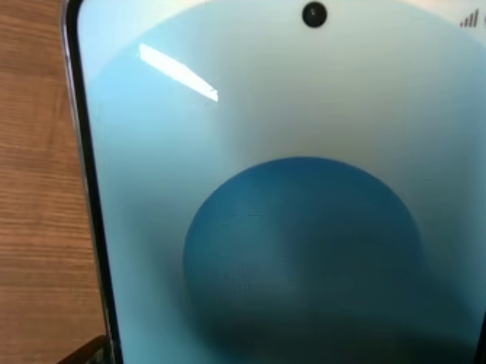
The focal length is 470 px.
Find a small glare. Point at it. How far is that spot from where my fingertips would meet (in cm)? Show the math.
Where the fingertips would meet: at (293, 363), depth ≈ 9.5 cm
Small glare: at (160, 60), depth ≈ 7.0 cm
Ahead = object depth - fingertip depth = 7.0 - 9.5 = -2.5 cm
Right of the fingertips ≈ -2.0 cm
Down from the fingertips ≈ -5.4 cm
Straight-line distance = sqrt(ahead^2 + right^2 + down^2) = sqrt((-2.5)^2 + (-2.0)^2 + (-5.4)^2) = 6.3 cm
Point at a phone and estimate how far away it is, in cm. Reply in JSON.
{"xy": [308, 100], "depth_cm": 7.1}
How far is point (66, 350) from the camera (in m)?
0.279
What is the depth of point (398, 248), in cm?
8.1
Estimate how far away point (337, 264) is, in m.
0.082
